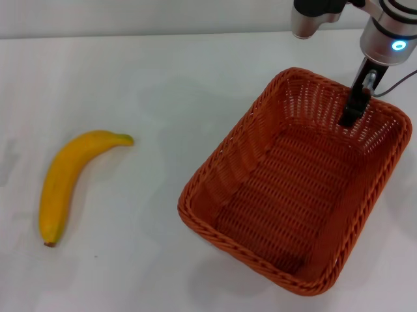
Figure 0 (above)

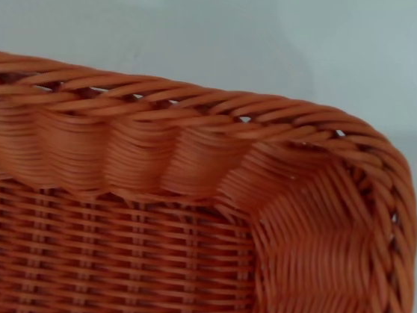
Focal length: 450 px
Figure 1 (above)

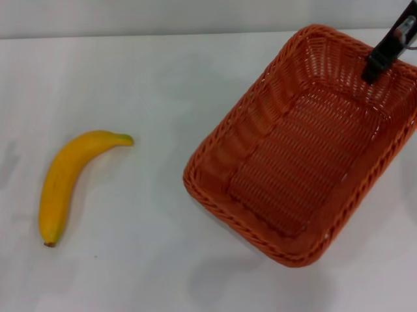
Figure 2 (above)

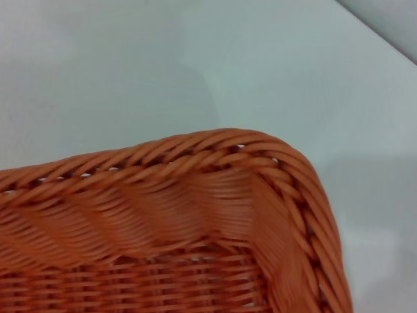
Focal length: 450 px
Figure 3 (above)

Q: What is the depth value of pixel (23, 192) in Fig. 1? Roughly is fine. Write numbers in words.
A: eight inches
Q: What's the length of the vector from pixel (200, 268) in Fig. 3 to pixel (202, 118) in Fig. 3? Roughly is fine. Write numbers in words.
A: four inches
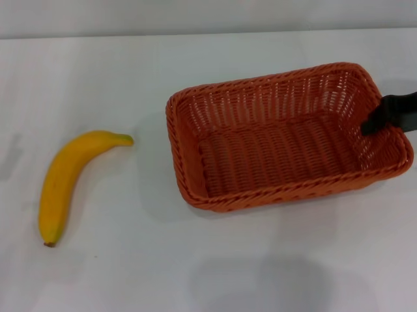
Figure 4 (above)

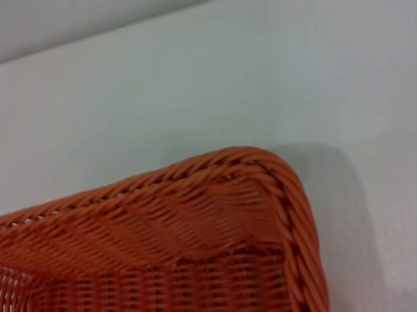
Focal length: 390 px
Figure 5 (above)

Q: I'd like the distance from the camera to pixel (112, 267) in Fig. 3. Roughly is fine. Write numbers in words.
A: eleven inches
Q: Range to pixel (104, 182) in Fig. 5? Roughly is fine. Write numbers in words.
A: thirteen inches
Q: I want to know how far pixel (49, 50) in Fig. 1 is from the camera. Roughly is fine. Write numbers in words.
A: nine inches
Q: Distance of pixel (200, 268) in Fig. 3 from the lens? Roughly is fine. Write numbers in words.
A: eleven inches
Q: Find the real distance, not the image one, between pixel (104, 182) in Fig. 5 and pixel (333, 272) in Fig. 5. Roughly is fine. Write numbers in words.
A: eight inches
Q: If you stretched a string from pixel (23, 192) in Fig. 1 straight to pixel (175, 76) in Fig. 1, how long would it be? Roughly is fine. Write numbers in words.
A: four inches
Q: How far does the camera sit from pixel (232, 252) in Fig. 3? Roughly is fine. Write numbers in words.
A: eleven inches
